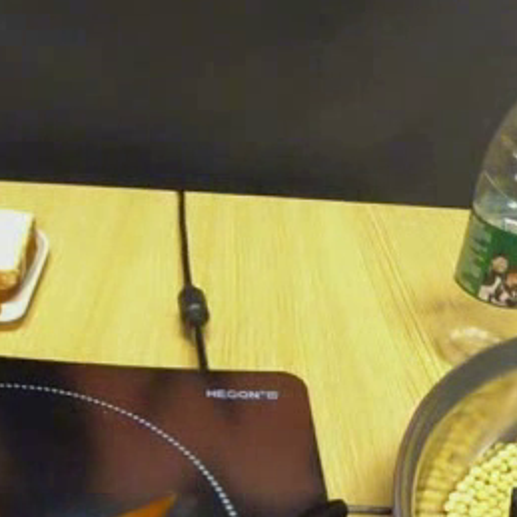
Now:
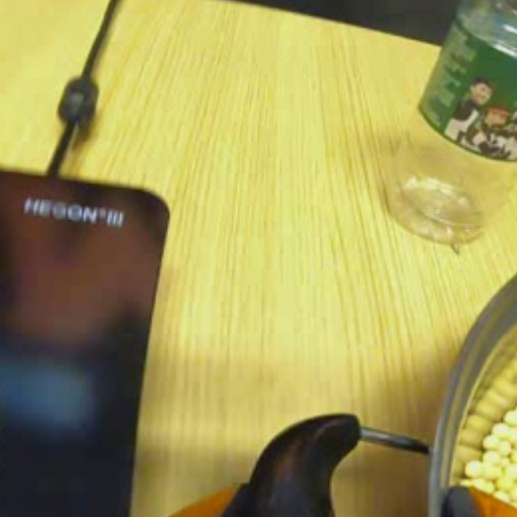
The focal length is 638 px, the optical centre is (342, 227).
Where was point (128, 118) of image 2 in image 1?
[230, 314]
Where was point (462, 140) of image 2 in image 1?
[491, 300]
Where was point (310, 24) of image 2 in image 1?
[344, 206]
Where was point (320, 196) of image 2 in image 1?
[395, 353]
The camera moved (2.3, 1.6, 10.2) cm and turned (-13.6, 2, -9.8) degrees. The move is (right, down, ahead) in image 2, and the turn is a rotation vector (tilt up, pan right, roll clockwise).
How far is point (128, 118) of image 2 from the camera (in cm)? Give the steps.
Same point in image 1: (230, 314)
Lens distortion: too large to triangulate
Depth by eye: about 33.2 cm
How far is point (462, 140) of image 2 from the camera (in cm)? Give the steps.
Same point in image 1: (491, 300)
Lens distortion: too large to triangulate
Depth by eye: about 27.5 cm
